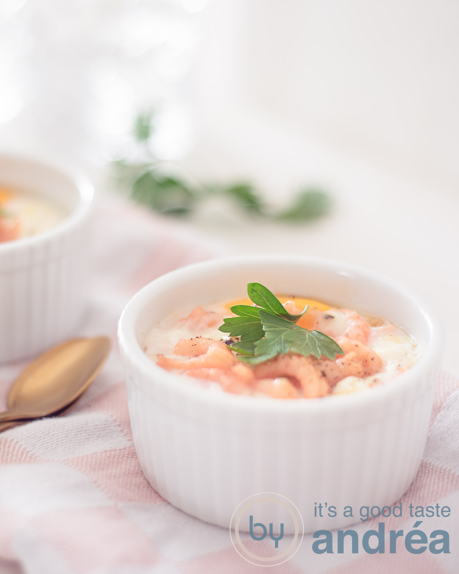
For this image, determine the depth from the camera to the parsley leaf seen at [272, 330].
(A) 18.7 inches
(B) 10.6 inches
B
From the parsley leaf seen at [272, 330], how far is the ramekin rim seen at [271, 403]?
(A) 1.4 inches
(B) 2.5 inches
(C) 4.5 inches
A
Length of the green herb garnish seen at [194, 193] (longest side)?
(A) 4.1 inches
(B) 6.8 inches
A
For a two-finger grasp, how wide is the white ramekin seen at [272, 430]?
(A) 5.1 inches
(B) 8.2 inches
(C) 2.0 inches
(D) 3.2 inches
D
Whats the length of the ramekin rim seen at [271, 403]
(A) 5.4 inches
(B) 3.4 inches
B
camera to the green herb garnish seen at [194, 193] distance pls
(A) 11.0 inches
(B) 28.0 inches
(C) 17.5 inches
C
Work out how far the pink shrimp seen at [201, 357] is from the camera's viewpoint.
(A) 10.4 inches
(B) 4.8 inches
A
